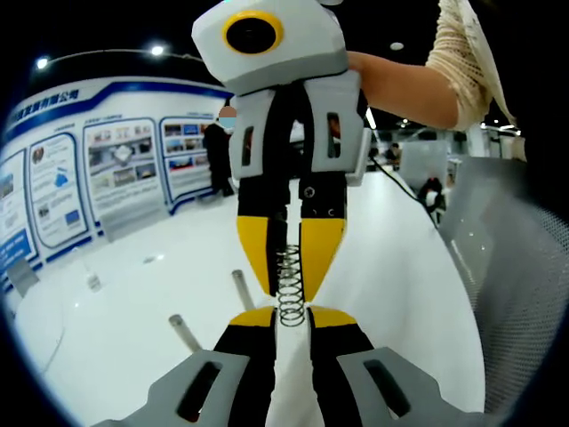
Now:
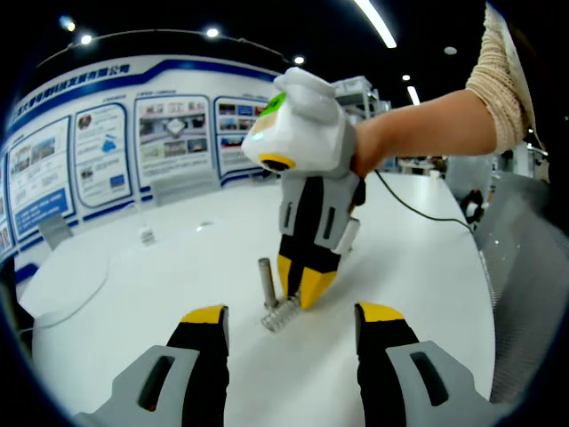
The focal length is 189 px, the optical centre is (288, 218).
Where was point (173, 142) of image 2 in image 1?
[122, 170]
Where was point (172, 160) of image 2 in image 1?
[123, 189]
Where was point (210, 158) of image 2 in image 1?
[159, 183]
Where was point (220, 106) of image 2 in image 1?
[166, 127]
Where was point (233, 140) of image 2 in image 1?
[180, 161]
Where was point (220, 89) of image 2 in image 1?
[166, 109]
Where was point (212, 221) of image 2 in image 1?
[155, 257]
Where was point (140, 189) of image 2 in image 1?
[95, 224]
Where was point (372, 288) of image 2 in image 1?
hidden
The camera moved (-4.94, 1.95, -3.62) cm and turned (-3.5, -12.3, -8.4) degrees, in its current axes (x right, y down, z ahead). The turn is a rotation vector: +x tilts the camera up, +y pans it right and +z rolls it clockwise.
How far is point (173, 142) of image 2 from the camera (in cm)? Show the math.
In image 1: (122, 170)
Lens distortion: too large to triangulate
Estimated depth ≈ 167.3 cm
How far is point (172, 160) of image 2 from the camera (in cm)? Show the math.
In image 1: (123, 189)
Lens distortion: too large to triangulate
Estimated depth ≈ 171.5 cm
